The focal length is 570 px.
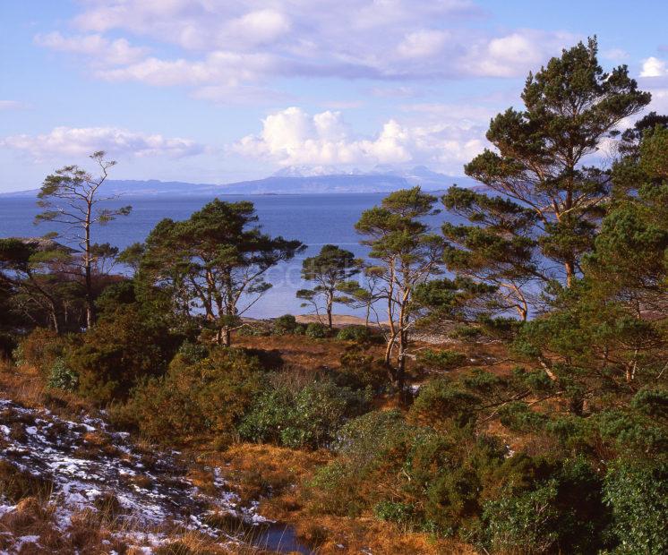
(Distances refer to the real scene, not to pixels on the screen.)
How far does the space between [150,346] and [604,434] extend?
52.5ft

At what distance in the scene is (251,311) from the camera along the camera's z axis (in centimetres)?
5562

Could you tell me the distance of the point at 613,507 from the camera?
9023 millimetres

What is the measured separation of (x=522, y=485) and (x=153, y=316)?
58.1 feet

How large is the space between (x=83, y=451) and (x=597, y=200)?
47.9 feet

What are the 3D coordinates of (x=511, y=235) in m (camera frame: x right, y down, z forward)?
(5.15, -1.21, 16.59)

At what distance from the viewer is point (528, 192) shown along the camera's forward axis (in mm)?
16734

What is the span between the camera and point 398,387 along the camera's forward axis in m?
22.6

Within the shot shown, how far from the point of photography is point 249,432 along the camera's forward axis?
16.4 meters

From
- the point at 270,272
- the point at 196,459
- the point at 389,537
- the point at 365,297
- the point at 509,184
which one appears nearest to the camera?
the point at 389,537

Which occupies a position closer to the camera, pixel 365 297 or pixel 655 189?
pixel 655 189

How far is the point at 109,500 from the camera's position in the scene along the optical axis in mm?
9117

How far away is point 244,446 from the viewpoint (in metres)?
16.0

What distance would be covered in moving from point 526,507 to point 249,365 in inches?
457

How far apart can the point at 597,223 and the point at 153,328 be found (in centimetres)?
1565

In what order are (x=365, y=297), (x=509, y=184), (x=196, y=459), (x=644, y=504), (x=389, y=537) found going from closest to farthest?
1. (x=644, y=504)
2. (x=389, y=537)
3. (x=196, y=459)
4. (x=509, y=184)
5. (x=365, y=297)

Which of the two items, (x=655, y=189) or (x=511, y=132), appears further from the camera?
(x=511, y=132)

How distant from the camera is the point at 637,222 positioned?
10031 millimetres

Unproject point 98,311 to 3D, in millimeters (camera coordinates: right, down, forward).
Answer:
(-13929, 2043, 33906)

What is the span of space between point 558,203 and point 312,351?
17671 millimetres

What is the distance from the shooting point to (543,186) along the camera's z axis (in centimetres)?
1595

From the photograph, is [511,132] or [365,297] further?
[365,297]

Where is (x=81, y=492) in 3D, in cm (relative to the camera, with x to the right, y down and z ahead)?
(-413, 352, 934)
